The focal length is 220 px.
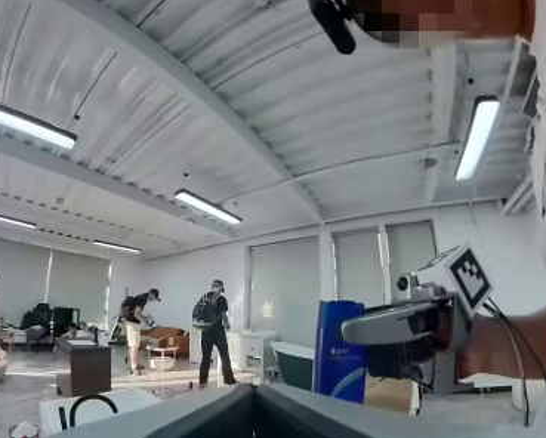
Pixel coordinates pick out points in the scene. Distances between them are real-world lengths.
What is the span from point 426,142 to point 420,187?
3.373ft

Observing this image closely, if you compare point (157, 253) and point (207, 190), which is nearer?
point (207, 190)

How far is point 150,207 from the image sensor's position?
10.406ft

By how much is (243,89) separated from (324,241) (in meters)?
2.905

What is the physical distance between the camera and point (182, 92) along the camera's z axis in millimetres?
1538

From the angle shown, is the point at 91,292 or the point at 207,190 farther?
the point at 91,292

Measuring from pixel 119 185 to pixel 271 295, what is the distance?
10.705ft

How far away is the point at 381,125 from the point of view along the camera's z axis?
216.6 cm

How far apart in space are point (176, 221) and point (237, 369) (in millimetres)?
3071

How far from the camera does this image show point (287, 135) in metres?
2.362

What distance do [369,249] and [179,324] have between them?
4553 millimetres

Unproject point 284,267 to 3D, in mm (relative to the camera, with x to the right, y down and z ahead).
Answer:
(240, 927, 4294)

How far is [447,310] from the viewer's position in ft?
0.598

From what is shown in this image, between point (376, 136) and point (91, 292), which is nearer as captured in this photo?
point (376, 136)

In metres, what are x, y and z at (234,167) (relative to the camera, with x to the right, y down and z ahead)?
(-0.472, -0.650, 2.832)

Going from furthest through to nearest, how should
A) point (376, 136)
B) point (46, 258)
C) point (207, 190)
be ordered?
point (46, 258), point (207, 190), point (376, 136)

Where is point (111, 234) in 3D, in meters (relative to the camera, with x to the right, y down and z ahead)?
(-3.792, 0.198, 4.554)

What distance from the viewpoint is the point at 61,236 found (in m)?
4.285

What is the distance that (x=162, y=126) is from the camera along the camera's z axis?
6.831ft

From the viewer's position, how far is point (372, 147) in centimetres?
248.2

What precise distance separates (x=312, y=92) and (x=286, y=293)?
131.36 inches

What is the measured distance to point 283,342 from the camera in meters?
3.747

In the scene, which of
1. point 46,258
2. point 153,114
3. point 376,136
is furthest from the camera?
point 46,258
